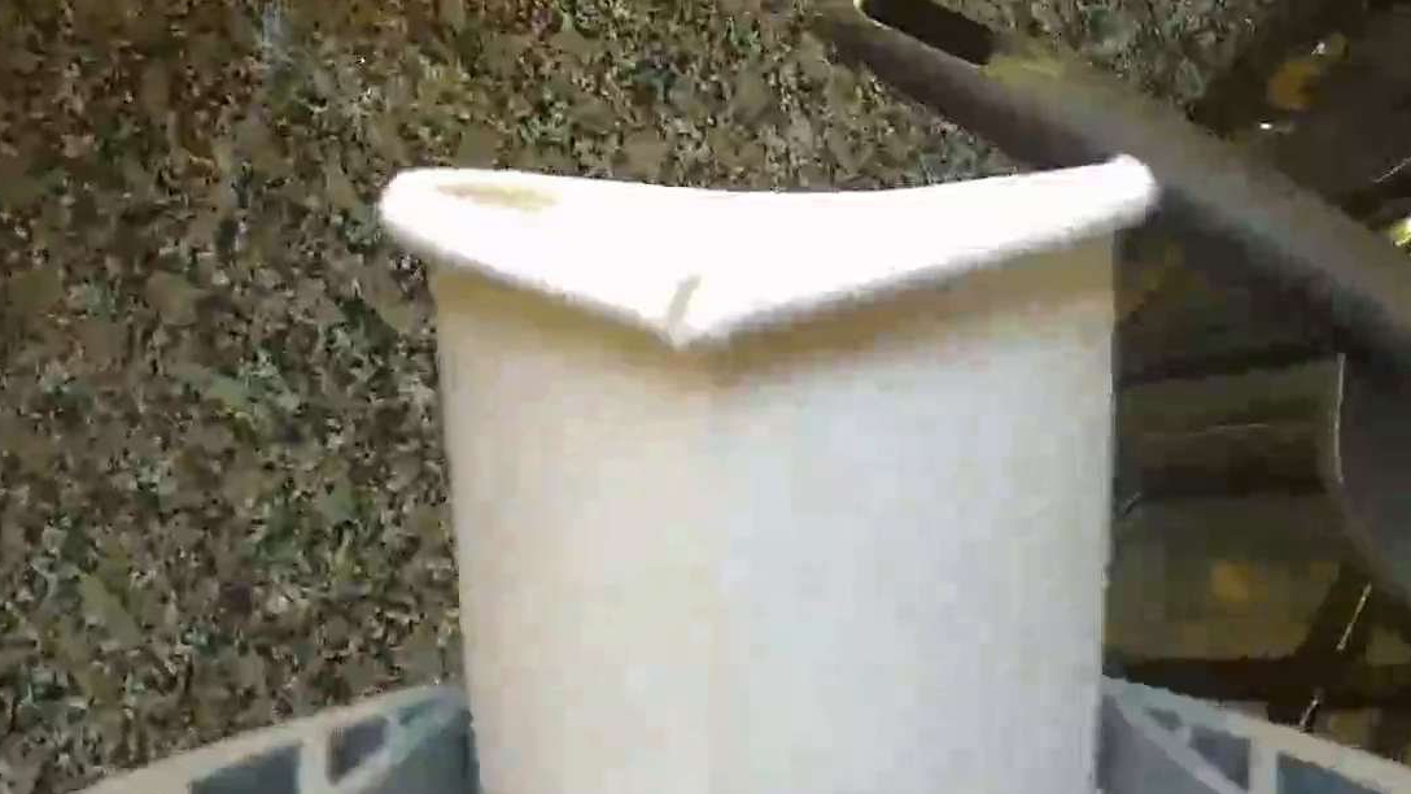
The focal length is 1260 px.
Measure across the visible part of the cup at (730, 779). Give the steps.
Physical size: about 5.1 cm
Endpoints: (477, 784), (1096, 774)
Size in pixels = sqrt((1096 - 477)^2 + (784 - 774)^2) = 619 px
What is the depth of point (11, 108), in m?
0.42
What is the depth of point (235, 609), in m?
0.44
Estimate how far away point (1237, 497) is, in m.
0.37
